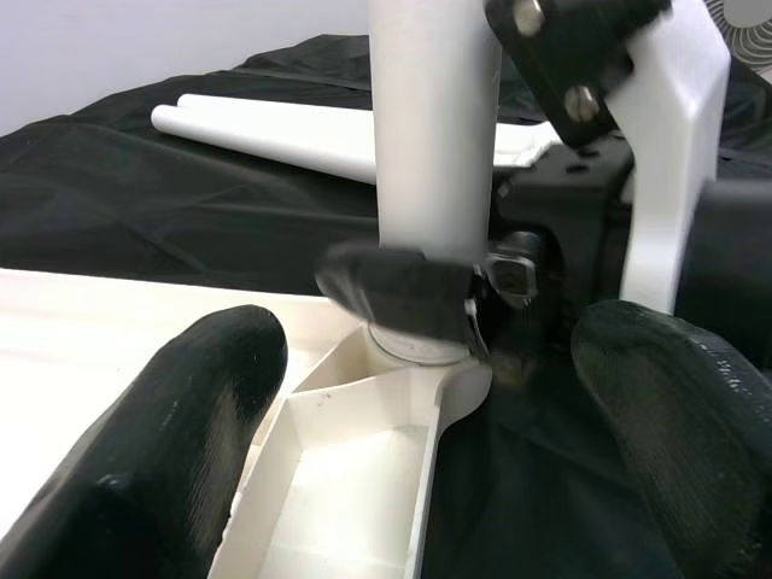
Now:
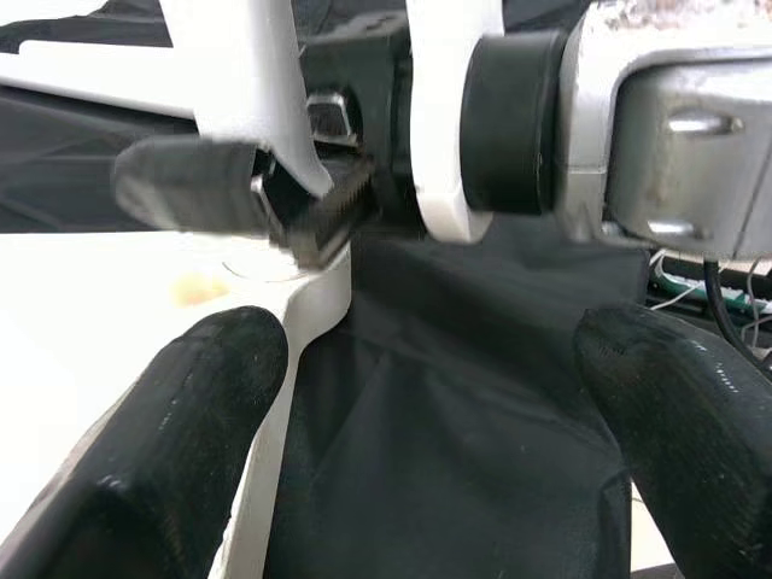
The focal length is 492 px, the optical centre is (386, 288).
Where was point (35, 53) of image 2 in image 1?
[193, 107]
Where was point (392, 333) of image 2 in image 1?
[528, 420]
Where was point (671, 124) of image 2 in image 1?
out of view
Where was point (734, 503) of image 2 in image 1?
on the gripper
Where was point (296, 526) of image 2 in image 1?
out of view
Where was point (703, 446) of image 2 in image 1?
on the gripper
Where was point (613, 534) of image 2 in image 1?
out of view
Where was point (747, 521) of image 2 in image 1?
on the gripper
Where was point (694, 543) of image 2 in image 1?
on the gripper
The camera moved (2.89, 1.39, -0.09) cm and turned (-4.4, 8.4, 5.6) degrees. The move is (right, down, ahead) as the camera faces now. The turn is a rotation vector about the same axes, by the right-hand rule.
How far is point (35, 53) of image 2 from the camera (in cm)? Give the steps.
Same point in image 1: (193, 107)
Lens distortion: small
With the camera's turn undone = (193, 107) rotated by (4.4, -8.4, -5.6) degrees = (75, 73)
Disparity in x = 75 − 35 = 40 px
Pixels from centre = 75 − 386 = -311 px
Depth = (focal length × move right − pixels from centre × move ahead) / disparity = (492 × 2.89 − (-311) × (-0.09)) / 40 = (1421.88 − 27.99) / 40 = 1393.89 / 40 = 34.8 cm
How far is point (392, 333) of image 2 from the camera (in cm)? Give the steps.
Same point in image 1: (528, 420)
Lens distortion: small
With the camera's turn undone = (528, 420) rotated by (4.4, -8.4, -5.6) degrees = (461, 366)
Disparity in x = 461 − 392 = 69 px
Pixels from centre = 461 − 386 = 75 px
Depth = (focal length × move right − pixels from centre × move ahead) / disparity = (492 × 2.89 − 75 × (-0.09)) / 69 = (1421.88 − (-6.75)) / 69 = 1428.63 / 69 = 20.7 cm
